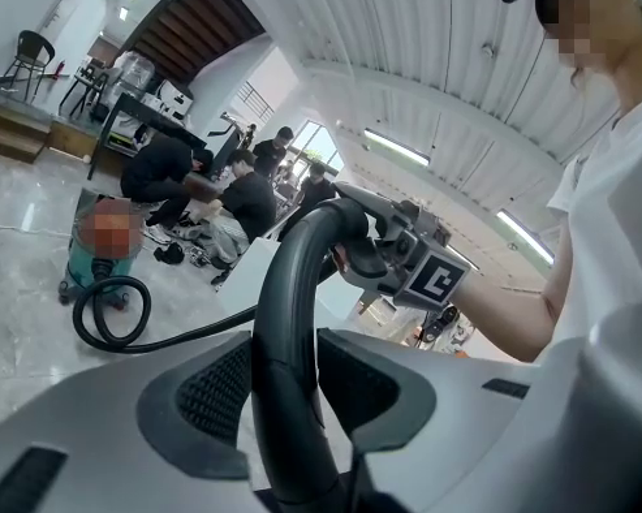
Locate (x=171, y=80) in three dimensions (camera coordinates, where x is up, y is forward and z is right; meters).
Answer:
(2.655, 1.710, -2.130)

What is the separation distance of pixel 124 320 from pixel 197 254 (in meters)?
0.829

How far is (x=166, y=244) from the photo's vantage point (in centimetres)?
127.3

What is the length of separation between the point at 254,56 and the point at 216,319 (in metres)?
3.355

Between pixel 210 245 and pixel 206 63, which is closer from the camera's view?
pixel 210 245

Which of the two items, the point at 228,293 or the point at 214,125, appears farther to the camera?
the point at 214,125

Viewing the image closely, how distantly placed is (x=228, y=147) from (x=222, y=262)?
2285 mm

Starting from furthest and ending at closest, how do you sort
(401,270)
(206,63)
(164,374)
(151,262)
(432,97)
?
(206,63)
(432,97)
(151,262)
(401,270)
(164,374)

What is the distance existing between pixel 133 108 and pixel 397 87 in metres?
2.733

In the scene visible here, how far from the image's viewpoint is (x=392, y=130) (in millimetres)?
2986

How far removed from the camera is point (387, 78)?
182.5 centimetres

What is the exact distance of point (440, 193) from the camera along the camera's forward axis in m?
3.419

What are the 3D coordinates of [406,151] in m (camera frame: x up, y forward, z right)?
(1.533, 2.694, 1.348)

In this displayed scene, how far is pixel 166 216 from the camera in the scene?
1231 mm

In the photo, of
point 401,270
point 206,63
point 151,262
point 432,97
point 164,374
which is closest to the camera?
point 164,374

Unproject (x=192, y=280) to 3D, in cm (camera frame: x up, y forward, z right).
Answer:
(-19.7, 124.7, -93.0)

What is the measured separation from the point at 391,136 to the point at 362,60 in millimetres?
1538

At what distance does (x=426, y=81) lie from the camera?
1632mm

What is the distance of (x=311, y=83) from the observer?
8.487 feet

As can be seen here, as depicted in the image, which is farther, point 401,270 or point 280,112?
point 280,112

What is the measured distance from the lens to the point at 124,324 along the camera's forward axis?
24.85 inches

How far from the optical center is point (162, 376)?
2.33 inches

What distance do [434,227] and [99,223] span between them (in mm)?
1004
